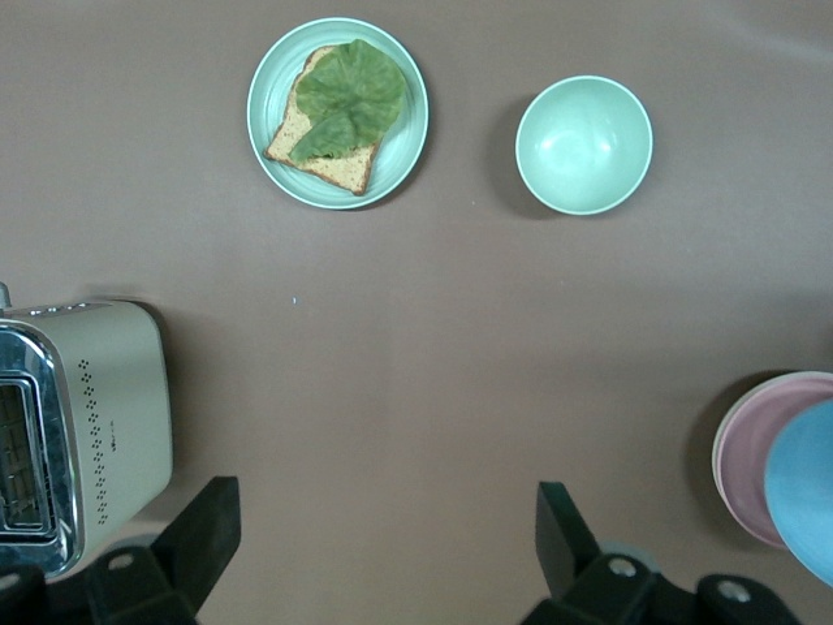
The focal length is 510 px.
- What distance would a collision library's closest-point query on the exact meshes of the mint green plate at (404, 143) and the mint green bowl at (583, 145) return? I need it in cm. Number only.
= 9.4
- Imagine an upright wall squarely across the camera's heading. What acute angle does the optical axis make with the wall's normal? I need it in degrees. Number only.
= 81
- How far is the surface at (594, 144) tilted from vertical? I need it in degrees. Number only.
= 77
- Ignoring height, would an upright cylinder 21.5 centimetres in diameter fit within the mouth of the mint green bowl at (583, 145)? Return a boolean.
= False
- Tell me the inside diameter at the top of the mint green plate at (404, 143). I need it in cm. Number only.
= 18.8
